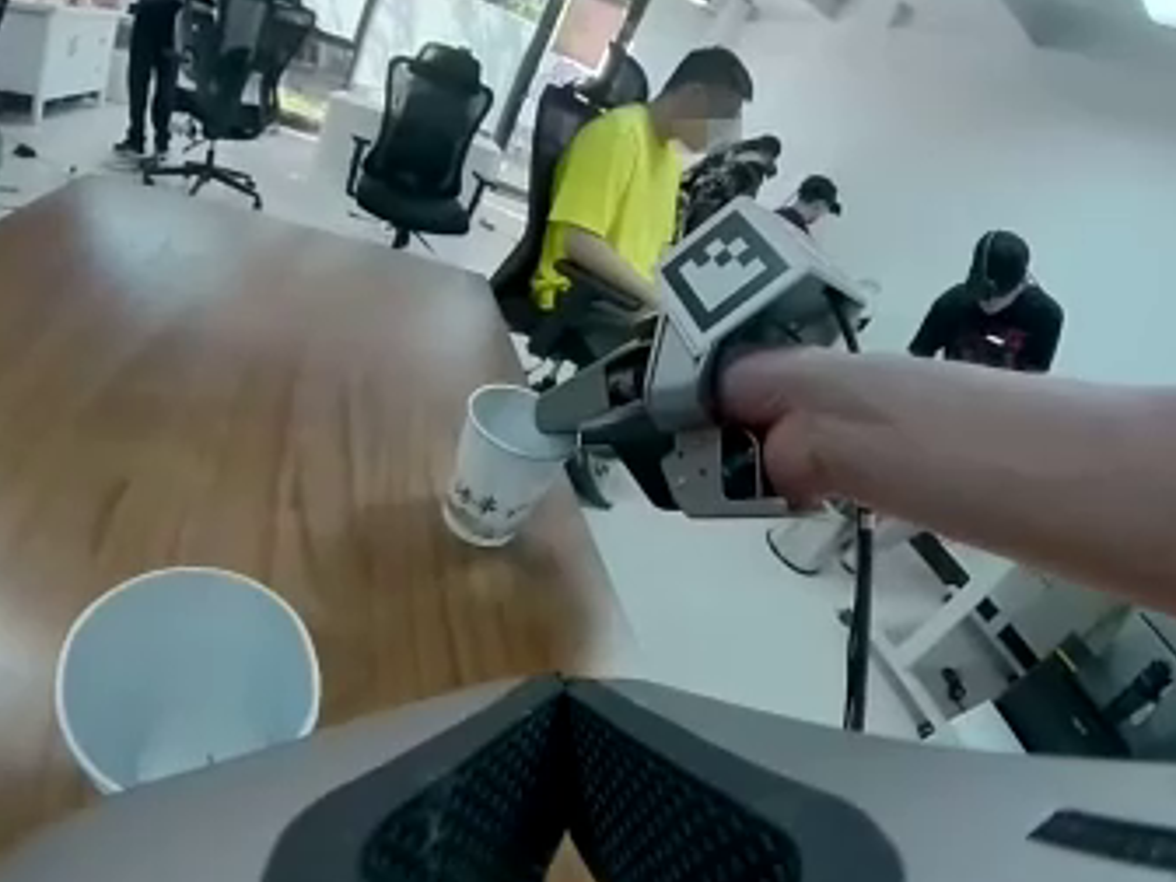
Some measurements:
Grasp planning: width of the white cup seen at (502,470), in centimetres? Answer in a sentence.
The physical width of the white cup seen at (502,470) comes out to 6.4cm.
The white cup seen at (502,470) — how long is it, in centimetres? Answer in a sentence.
End to end, the white cup seen at (502,470) spans about 10.4cm.
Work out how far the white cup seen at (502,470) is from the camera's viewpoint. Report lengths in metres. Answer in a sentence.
In this image, the depth of the white cup seen at (502,470) is roughly 0.315m.
